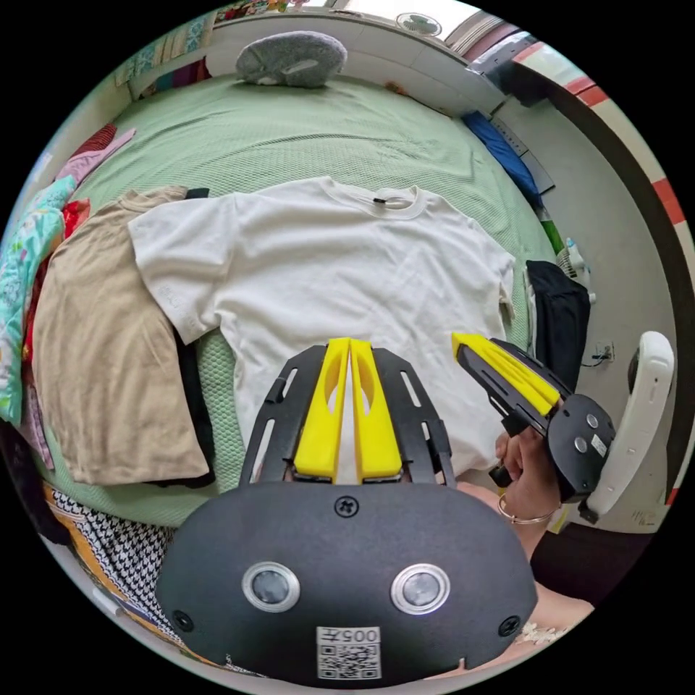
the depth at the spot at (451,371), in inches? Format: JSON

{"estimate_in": 14.4}

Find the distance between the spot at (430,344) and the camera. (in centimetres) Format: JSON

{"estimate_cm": 35.7}

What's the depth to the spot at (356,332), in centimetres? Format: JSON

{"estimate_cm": 32.3}

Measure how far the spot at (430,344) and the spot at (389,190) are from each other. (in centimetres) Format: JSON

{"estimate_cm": 34.2}

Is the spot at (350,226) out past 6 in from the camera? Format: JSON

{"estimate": true}

